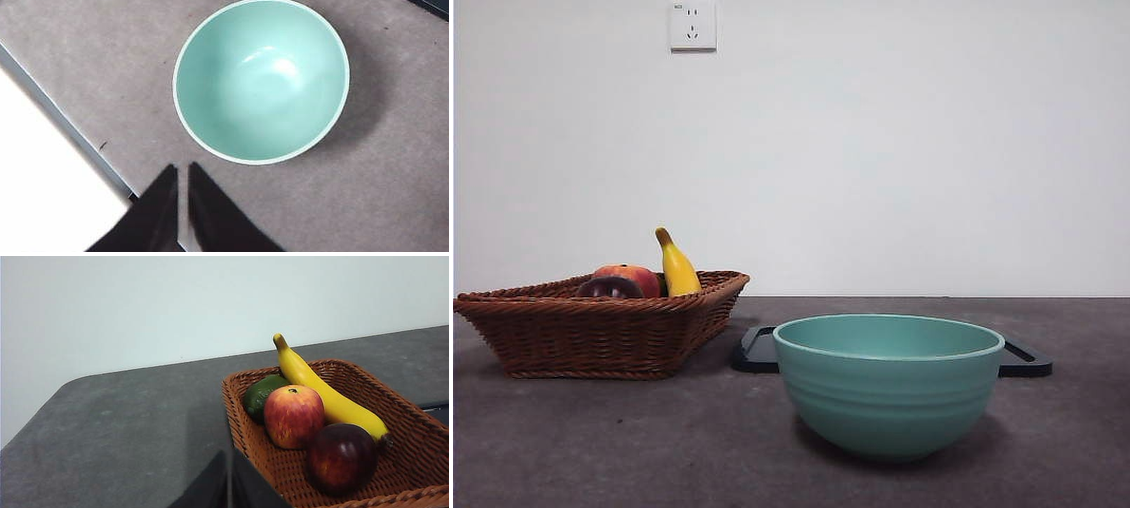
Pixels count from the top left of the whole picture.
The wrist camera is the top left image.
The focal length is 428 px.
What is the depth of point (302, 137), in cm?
28.8
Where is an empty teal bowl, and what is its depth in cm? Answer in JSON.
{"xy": [261, 79], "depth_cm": 34.6}
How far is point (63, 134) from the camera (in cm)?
39.9
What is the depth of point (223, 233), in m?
0.083
